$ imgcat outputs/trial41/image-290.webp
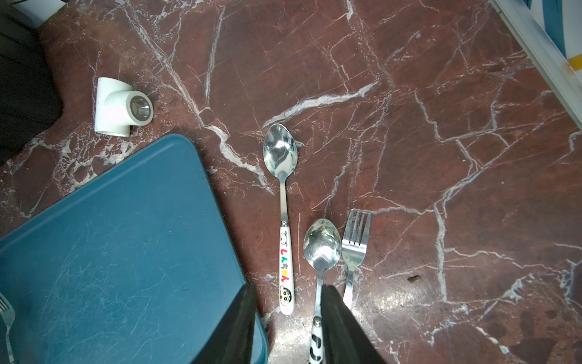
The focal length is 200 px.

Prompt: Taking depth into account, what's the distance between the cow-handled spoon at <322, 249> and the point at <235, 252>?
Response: Measured in 3D, the distance from the cow-handled spoon at <322, 249> to the point at <235, 252> is 3.7 inches.

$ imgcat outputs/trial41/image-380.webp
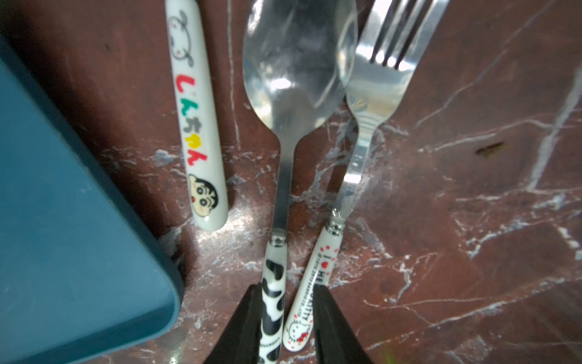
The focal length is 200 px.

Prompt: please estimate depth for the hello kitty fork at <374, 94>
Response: The hello kitty fork at <374, 94> lies at roughly 3.1 inches from the camera.

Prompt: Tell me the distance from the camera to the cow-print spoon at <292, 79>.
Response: The cow-print spoon at <292, 79> is at a depth of 2.9 inches.

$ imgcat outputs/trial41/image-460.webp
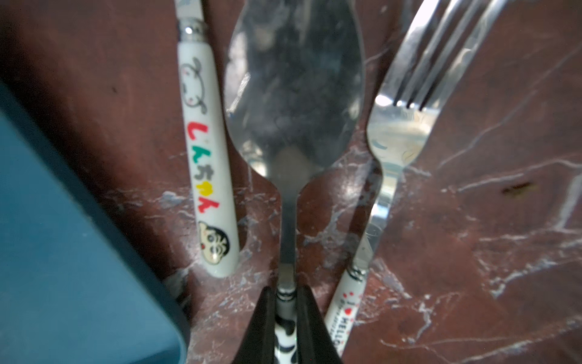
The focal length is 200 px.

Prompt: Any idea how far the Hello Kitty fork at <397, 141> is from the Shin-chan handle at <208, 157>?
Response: The estimated distance from the Shin-chan handle at <208, 157> to the Hello Kitty fork at <397, 141> is 2.7 inches.

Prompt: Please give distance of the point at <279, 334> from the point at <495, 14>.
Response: The straight-line distance between the point at <279, 334> and the point at <495, 14> is 5.1 inches.

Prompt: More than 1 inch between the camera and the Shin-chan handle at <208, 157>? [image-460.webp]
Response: Yes

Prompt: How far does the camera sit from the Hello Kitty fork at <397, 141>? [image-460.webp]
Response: The depth at the Hello Kitty fork at <397, 141> is 2.9 inches.

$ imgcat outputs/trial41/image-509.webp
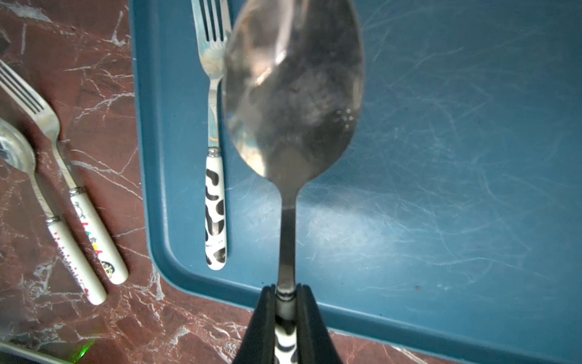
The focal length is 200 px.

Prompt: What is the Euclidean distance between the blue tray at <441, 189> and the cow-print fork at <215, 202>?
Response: As the crow flies, the blue tray at <441, 189> to the cow-print fork at <215, 202> is 5.7 inches.

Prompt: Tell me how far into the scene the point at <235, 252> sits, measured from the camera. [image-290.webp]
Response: The z-distance from the camera to the point at <235, 252> is 8.6 inches.

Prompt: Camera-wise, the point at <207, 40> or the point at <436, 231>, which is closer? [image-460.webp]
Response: When the point at <207, 40> and the point at <436, 231> are compared by distance to the camera, the closer is the point at <207, 40>.

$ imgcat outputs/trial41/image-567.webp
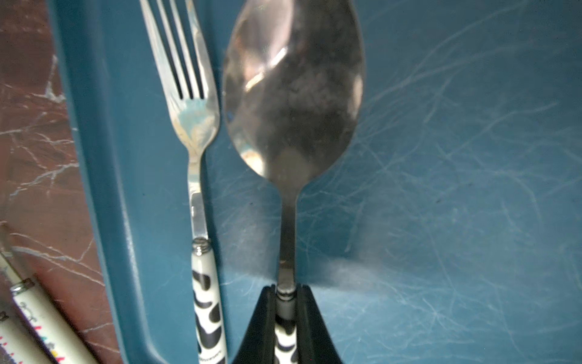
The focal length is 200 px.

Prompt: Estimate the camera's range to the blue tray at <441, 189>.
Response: Relative to the camera, the blue tray at <441, 189> sits at a depth of 3.3 inches.

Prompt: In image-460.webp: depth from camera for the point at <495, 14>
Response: The point at <495, 14> sits 2.5 inches from the camera.

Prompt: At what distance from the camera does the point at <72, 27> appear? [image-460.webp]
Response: The z-distance from the camera to the point at <72, 27> is 2.6 inches.

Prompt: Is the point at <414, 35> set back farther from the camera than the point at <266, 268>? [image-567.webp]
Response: No

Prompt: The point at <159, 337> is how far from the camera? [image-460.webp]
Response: The point at <159, 337> is at a depth of 4.3 inches.

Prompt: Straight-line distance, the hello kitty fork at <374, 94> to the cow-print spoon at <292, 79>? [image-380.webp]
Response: From the hello kitty fork at <374, 94> to the cow-print spoon at <292, 79> it is 1.2 inches.

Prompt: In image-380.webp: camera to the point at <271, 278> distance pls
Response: The z-distance from the camera to the point at <271, 278> is 4.0 inches.

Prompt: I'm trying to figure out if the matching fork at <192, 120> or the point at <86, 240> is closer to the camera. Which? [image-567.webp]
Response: Looking at the matching fork at <192, 120> and the point at <86, 240>, what sits nearer the lens is the matching fork at <192, 120>.

